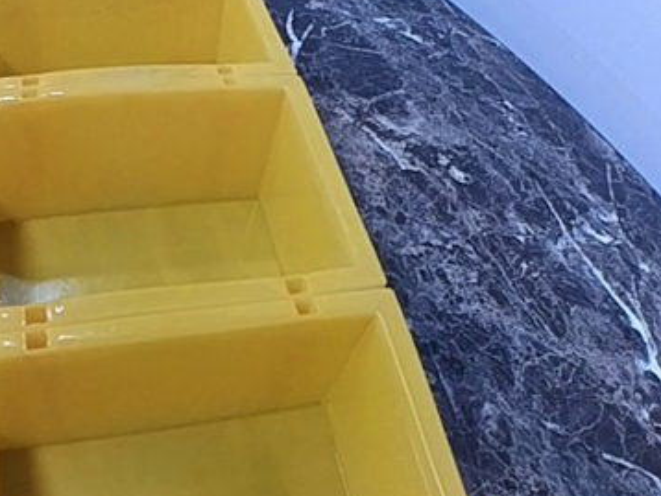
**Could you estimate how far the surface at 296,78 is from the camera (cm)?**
28.7 centimetres.

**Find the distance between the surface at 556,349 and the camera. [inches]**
13.1 inches.

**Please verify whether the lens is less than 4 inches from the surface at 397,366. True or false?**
False.

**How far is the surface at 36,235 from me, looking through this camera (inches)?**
11.4 inches.

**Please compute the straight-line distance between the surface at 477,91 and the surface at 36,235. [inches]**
13.1 inches.

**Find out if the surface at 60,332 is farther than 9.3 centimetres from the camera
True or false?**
True.

